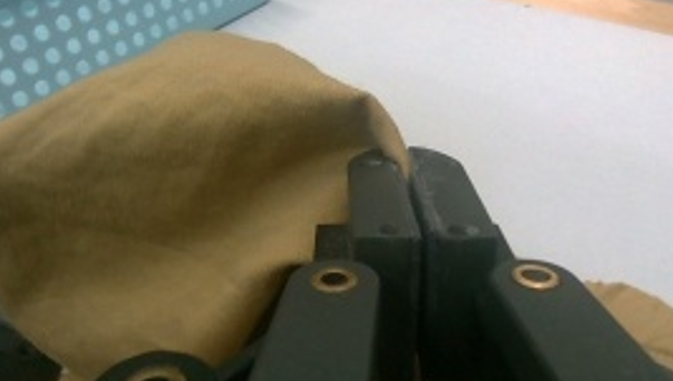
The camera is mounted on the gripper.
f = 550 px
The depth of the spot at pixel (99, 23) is 0.370m.
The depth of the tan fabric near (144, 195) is 0.122m.
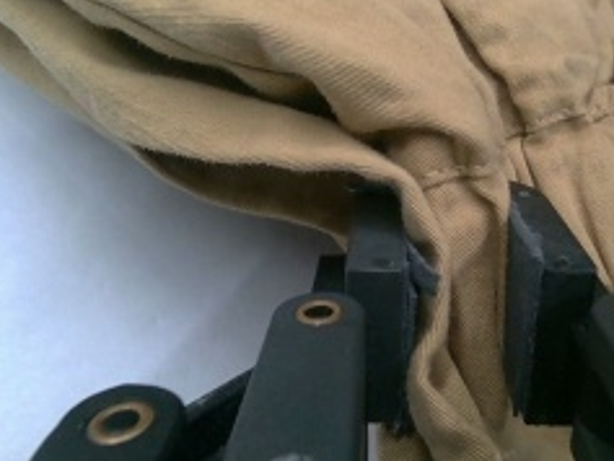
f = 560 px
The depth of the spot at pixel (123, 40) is 0.105m.
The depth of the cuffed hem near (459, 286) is 0.094m.
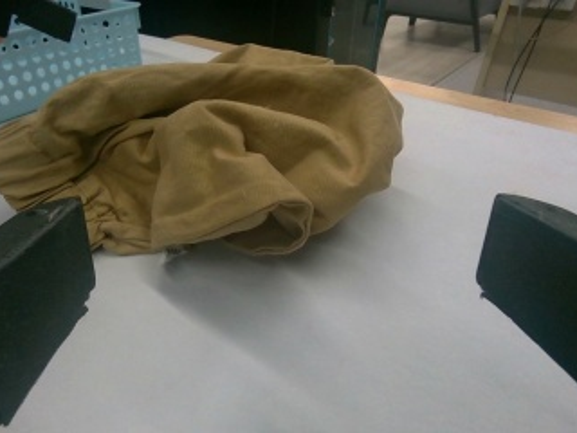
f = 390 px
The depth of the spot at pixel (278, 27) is 1.456m.
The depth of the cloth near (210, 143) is 0.185m.
